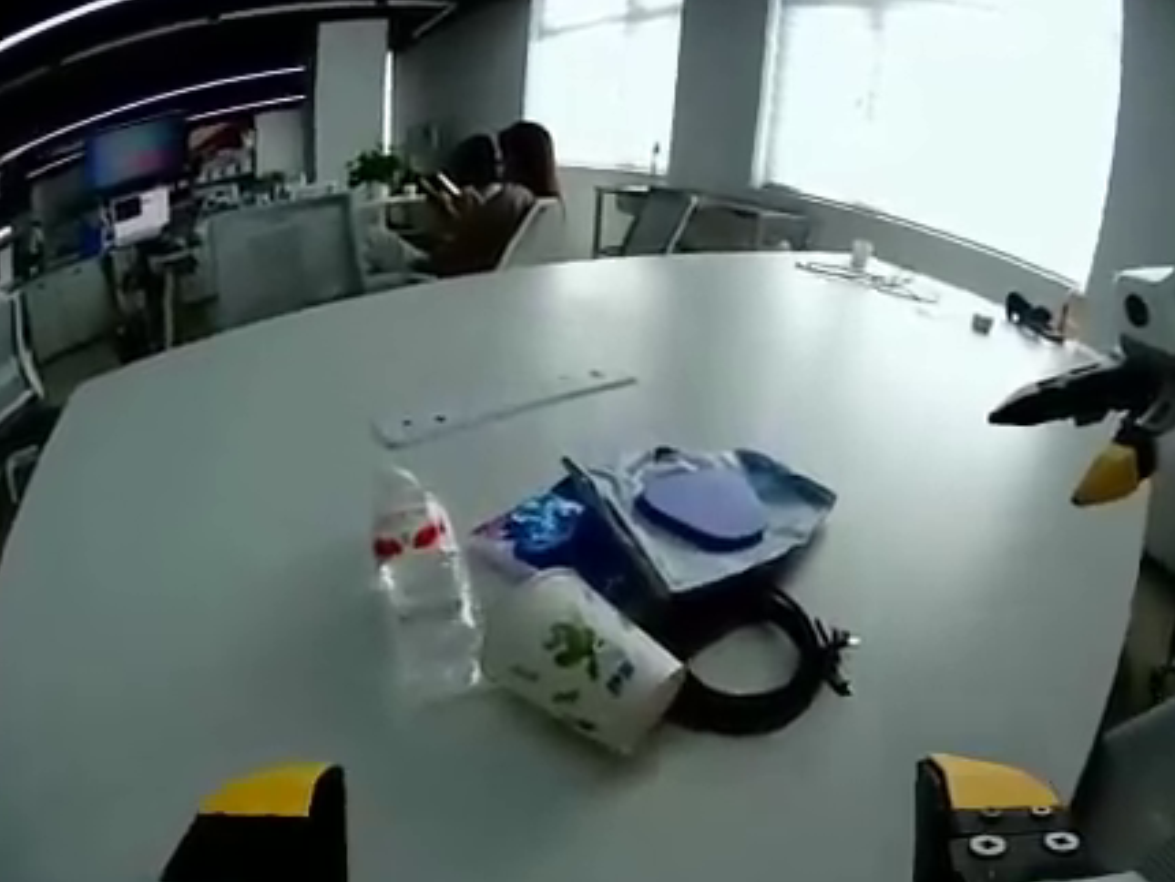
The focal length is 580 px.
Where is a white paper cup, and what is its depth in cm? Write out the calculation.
Pixel: (564, 645)
Edges: (501, 600), (655, 728)
Span in pixels = √((655 - 501)² + (728 - 600)²) = 200 px
Actual span ≈ 9.5 cm
Depth = focal length · actual span / span in pixels = 580 · 9.5 / 200 = 27.6 cm
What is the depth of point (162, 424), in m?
0.518
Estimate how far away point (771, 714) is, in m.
0.291
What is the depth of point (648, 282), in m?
1.099
